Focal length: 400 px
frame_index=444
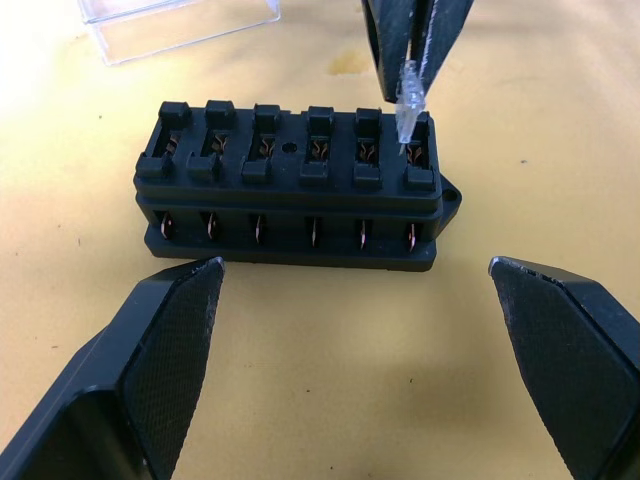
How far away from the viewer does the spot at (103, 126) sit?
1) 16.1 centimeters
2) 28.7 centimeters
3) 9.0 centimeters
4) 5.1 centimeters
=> 1
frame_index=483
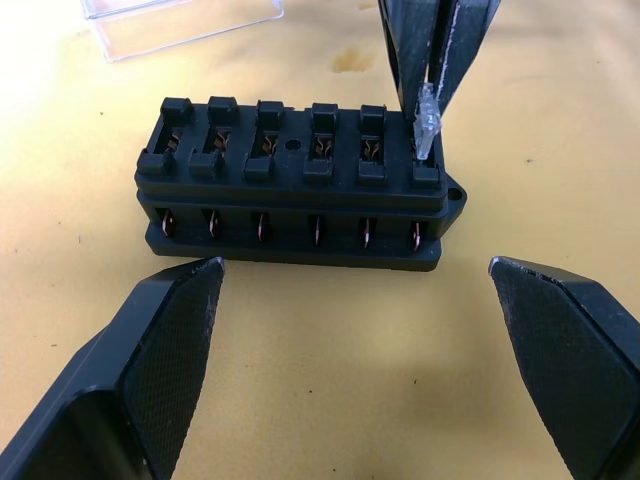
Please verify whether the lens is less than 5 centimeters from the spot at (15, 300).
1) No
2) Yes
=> 1
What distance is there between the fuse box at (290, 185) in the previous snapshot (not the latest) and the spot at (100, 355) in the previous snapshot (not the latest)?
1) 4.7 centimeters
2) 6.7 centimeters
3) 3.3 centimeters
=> 2
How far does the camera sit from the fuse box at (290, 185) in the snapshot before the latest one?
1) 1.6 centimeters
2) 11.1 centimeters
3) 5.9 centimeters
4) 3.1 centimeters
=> 2
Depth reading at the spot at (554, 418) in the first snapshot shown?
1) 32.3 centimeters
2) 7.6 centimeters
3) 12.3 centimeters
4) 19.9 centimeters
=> 2
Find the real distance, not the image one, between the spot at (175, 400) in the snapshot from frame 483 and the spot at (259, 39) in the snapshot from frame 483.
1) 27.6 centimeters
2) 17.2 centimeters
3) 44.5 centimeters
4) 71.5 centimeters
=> 2
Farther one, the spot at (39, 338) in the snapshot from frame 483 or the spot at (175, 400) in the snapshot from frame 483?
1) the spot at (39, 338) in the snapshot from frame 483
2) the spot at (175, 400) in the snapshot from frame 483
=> 1
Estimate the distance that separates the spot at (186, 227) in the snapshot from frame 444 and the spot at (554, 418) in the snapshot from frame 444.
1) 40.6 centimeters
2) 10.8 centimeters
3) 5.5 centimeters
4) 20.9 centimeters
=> 2
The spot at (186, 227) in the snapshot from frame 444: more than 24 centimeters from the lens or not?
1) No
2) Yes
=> 1
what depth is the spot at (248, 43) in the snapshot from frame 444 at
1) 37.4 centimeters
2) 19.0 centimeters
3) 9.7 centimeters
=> 2
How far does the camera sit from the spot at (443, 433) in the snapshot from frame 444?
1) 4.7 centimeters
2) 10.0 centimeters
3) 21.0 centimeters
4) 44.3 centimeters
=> 2
